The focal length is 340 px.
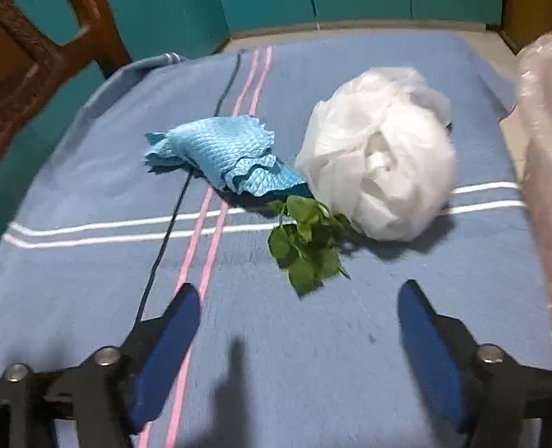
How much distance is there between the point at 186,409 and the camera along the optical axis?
13.5 cm

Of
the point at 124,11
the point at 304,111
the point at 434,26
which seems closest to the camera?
the point at 304,111

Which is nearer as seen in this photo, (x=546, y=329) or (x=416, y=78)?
(x=546, y=329)

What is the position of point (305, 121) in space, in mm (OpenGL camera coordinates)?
(21, 75, -241)

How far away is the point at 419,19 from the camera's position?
46.02 inches

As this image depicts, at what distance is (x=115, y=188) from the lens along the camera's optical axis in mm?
252

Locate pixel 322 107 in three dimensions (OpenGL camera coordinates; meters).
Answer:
(0.022, 0.056, -0.157)

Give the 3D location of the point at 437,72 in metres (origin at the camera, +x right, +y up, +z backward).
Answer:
(0.135, 0.126, -0.243)

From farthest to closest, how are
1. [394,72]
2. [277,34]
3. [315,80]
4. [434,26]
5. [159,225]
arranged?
[277,34] → [434,26] → [315,80] → [159,225] → [394,72]

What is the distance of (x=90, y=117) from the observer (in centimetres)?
33.3

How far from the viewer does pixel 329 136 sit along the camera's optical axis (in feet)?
0.483

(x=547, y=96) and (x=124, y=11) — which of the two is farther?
(x=124, y=11)

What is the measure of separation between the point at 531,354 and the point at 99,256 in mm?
250

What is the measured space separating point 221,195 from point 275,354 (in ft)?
0.358

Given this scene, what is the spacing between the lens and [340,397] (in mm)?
124

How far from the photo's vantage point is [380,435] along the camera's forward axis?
110mm

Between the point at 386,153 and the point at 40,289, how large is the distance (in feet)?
0.796

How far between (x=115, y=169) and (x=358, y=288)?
8.80 inches

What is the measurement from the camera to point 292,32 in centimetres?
136.0

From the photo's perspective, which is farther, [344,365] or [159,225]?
[159,225]

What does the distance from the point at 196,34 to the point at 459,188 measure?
131.8 centimetres

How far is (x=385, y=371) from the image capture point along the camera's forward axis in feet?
0.414

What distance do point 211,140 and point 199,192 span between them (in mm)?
37
